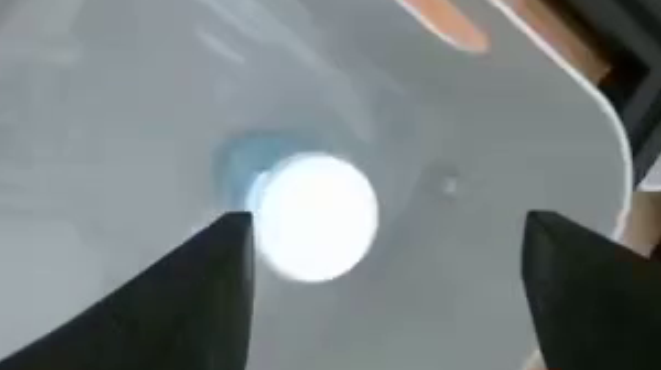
From where the camera stands, is the spot at pixel (x=179, y=364) or the spot at pixel (x=439, y=106) closer? Answer in a sentence.
Answer:
Comparing the spot at pixel (x=179, y=364) with the spot at pixel (x=439, y=106), the nearer to the camera is the spot at pixel (x=179, y=364).
From where the camera stands, is the spot at pixel (x=258, y=133) or the grey bin at (x=494, y=93) closer? Answer in a sentence.
Answer:
Comparing the spot at pixel (x=258, y=133) with the grey bin at (x=494, y=93), the nearer to the camera is the grey bin at (x=494, y=93).
From where the camera stands, is the spot at pixel (x=177, y=232) or the spot at pixel (x=428, y=49) closer? Answer in a sentence.
Answer:
Comparing the spot at pixel (x=177, y=232) with the spot at pixel (x=428, y=49), the nearer to the camera is the spot at pixel (x=428, y=49).
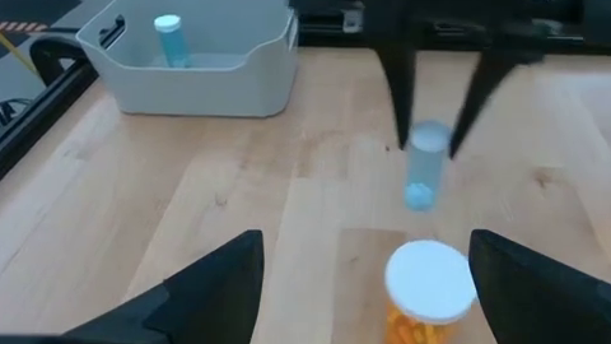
From where the camera stands, is the cap at (x=432, y=136) or the spot at pixel (x=301, y=112) closer? Answer in a sentence.
Answer:
Comparing the cap at (x=432, y=136) with the spot at pixel (x=301, y=112), the nearer to the camera is the cap at (x=432, y=136).
From where the camera stands, is the orange bottle at (x=427, y=308) or the pale blue medicine bottle at (x=425, y=164) closer? Answer in a sentence.
Answer:
Comparing the orange bottle at (x=427, y=308) with the pale blue medicine bottle at (x=425, y=164), the nearer to the camera is the orange bottle.
From where the camera stands, is the spot at pixel (x=234, y=201) or the spot at pixel (x=469, y=7) closer? Answer in a sentence.
Answer:
Comparing the spot at pixel (x=234, y=201) with the spot at pixel (x=469, y=7), the nearer to the camera is the spot at pixel (x=469, y=7).
